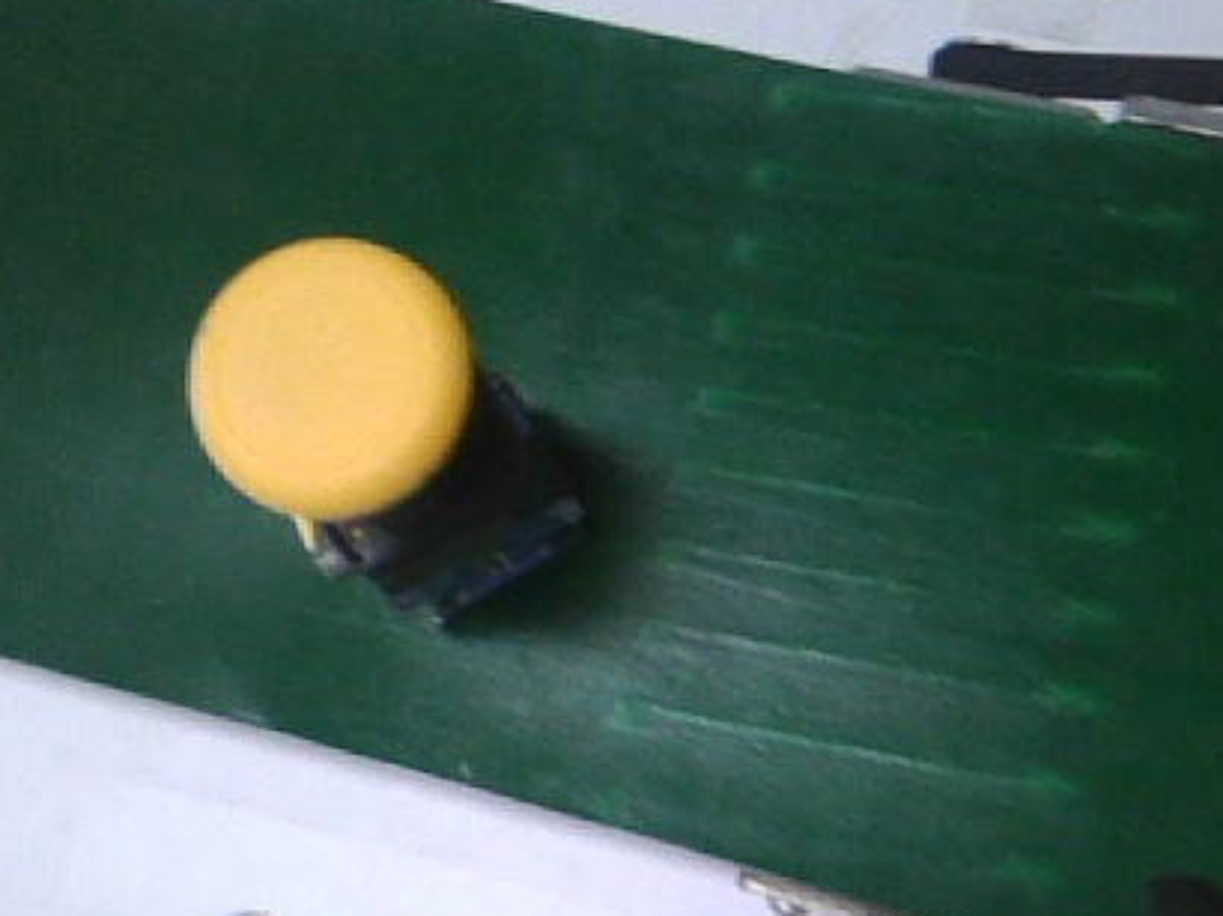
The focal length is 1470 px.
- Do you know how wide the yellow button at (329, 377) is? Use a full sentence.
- The physical width of the yellow button at (329, 377) comes out to 4.1 centimetres.
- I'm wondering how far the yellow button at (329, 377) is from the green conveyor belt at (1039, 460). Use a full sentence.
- The 3D distance between the green conveyor belt at (1039, 460) and the yellow button at (329, 377) comes to 12.3 centimetres.
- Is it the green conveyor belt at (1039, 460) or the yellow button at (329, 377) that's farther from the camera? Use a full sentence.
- Out of the green conveyor belt at (1039, 460) and the yellow button at (329, 377), the one further from the camera is the green conveyor belt.
